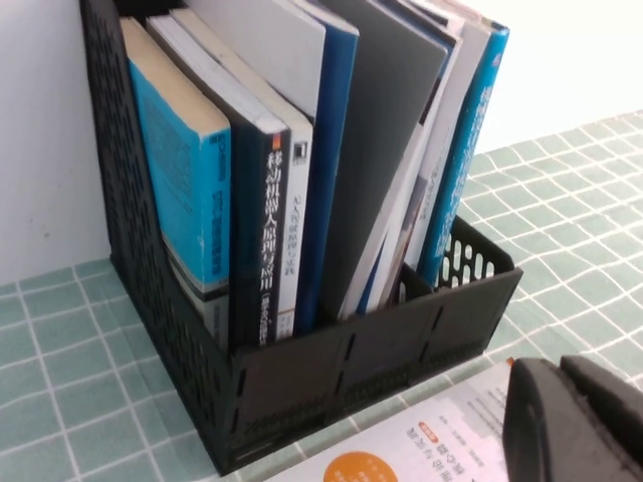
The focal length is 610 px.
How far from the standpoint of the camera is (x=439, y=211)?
0.468 metres

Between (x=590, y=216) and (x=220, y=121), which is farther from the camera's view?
(x=590, y=216)

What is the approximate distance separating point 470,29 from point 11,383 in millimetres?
422

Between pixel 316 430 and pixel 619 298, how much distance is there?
374mm

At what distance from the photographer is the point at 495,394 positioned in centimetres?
52.7

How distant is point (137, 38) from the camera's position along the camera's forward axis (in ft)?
1.284

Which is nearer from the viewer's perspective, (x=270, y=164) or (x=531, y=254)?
(x=270, y=164)

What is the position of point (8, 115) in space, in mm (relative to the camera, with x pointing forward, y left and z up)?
(475, 244, 102)

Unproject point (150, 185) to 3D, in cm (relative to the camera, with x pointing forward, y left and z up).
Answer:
(41.4, 11.8, 4.2)

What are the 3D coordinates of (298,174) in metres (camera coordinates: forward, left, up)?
(0.330, 0.014, 0.040)

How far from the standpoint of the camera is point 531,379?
0.103 m

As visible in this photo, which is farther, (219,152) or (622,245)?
(622,245)

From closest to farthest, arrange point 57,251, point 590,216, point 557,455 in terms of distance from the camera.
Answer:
point 557,455 < point 57,251 < point 590,216

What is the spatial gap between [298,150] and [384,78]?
3.05 inches

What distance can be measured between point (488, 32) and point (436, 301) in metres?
0.184

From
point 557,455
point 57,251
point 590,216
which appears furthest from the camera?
point 590,216

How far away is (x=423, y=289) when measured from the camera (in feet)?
1.541

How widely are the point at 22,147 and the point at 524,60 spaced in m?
0.620

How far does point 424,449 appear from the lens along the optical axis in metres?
0.474

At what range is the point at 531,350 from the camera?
0.576m

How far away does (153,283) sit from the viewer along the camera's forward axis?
485mm

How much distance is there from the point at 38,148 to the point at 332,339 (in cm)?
29.7

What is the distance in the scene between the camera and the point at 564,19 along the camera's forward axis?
0.810 m
